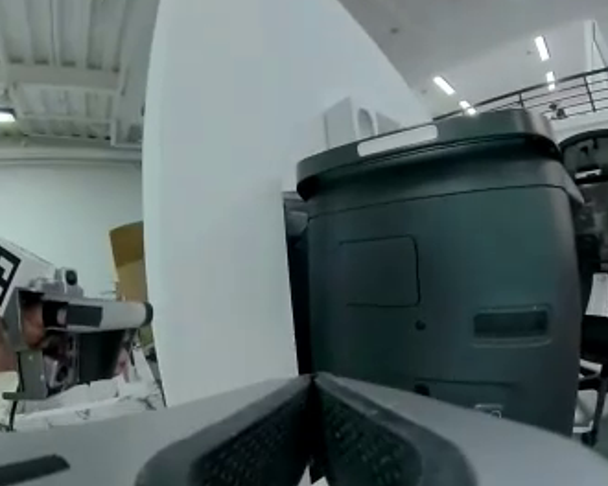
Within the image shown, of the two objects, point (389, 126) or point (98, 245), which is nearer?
point (389, 126)

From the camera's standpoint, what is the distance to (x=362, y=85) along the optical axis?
2265mm

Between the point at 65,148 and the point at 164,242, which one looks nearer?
the point at 164,242

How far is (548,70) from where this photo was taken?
12.069 feet

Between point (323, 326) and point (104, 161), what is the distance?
3864 millimetres

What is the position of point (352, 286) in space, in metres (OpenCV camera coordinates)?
(0.090, 0.081, 0.509)

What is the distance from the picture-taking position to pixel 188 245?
43.9 cm

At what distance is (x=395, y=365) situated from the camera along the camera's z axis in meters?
0.456

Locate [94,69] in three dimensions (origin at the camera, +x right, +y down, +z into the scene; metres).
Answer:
(-1.851, -1.506, 1.887)

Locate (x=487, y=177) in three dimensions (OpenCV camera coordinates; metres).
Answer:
(0.281, -0.100, 0.371)

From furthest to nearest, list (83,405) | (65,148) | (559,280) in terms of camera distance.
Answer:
(65,148) > (83,405) > (559,280)

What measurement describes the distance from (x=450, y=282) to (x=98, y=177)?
4.099 meters

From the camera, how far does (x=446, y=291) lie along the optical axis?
16.03 inches

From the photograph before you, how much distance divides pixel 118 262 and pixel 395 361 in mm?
1449

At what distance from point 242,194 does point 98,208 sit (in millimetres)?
3653

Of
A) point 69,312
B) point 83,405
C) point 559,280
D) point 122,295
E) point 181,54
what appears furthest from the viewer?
point 122,295

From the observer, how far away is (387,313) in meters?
0.466

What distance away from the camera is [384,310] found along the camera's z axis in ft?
1.540

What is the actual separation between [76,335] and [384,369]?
46.1cm

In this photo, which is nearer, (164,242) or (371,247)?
(164,242)

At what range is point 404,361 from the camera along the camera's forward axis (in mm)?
445

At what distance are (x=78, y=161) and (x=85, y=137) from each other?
34.4cm

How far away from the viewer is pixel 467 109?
487.2 centimetres
